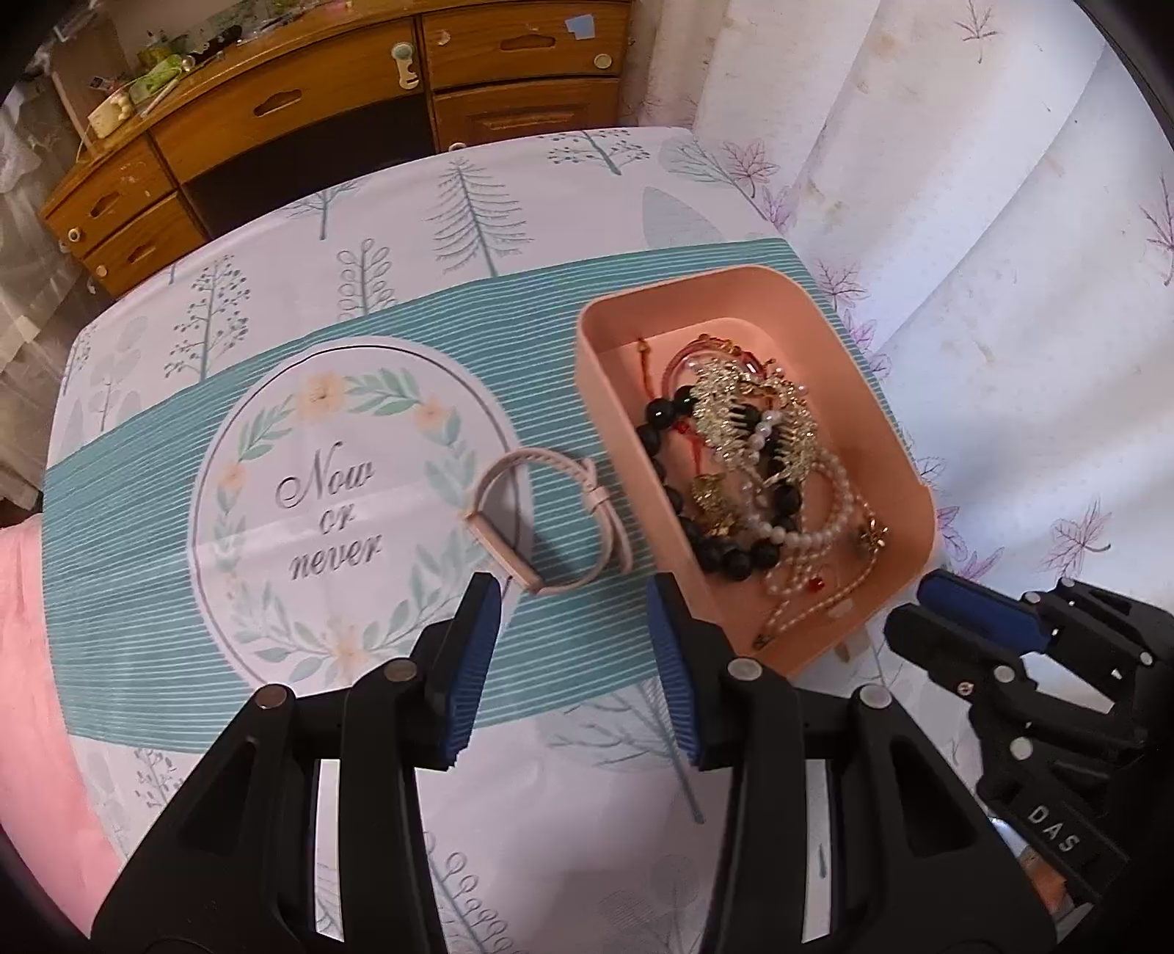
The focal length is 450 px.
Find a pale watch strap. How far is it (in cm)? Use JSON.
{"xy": [596, 501], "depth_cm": 19.1}
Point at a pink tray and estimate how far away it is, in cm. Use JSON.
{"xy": [756, 306], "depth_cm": 23.5}
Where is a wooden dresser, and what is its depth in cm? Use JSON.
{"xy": [495, 91], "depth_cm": 56.5}
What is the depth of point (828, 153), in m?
0.309
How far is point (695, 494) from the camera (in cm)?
20.3
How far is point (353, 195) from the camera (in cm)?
27.7
